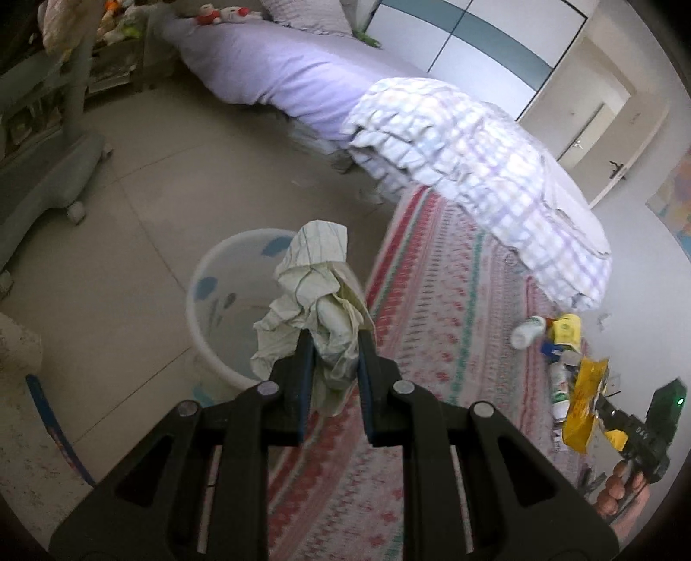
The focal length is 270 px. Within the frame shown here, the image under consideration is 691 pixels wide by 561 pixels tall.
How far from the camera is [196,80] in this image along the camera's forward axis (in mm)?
1034

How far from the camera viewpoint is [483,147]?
1.444 feet

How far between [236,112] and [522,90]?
2129 millimetres

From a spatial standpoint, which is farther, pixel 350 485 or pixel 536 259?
pixel 536 259

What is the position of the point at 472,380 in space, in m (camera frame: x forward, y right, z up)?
(0.279, 0.171, -0.135)

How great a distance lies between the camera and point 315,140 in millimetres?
854

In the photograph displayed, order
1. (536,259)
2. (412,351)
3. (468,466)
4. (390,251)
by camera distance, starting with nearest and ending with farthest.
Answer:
(468,466)
(412,351)
(390,251)
(536,259)

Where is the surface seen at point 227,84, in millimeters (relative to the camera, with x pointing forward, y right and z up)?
(723, -388, 679)

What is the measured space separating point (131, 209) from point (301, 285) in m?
0.714

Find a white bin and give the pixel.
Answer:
[216,302]

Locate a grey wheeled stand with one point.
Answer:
(56, 168)

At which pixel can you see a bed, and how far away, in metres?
[281, 69], 0.587 metres

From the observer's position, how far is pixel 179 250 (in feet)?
1.826

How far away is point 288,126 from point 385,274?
807 millimetres

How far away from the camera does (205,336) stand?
225mm

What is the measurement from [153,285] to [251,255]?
1.160 ft

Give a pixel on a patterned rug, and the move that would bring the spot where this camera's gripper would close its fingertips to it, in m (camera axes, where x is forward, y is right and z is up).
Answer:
(432, 302), offset (0.190, 0.124, -0.004)

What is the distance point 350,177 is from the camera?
94.6 centimetres

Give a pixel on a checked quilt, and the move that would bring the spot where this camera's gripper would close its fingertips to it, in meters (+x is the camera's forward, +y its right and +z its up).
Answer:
(475, 156), offset (0.305, 0.278, 0.265)

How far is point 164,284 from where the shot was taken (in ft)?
1.643

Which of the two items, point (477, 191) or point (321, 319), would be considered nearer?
point (321, 319)

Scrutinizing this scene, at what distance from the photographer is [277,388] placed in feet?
0.241
